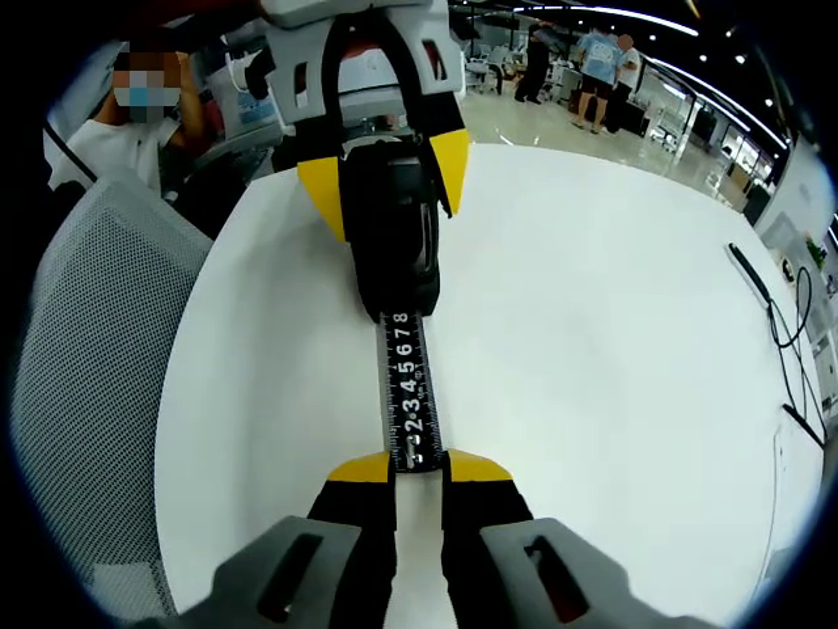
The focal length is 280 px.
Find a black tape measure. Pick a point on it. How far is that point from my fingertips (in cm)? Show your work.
Where the fingertips would meet: pixel (430, 451), depth ≈ 12.5 cm
Black tape measure: pixel (406, 370), depth ≈ 14.0 cm
Forward = object depth − fingertip depth = 14.0 − 12.5 = 1.5 cm
Right of the fingertips ≈ -1.2 cm
Down from the fingertips ≈ -3.9 cm
Straight-line distance = √(forward² + right² + down²) = √(1.5² + (-1.2)² + (-3.9)²) = 4.3 cm
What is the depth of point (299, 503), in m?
0.11
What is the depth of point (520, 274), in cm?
18.4
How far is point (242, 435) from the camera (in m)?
0.13
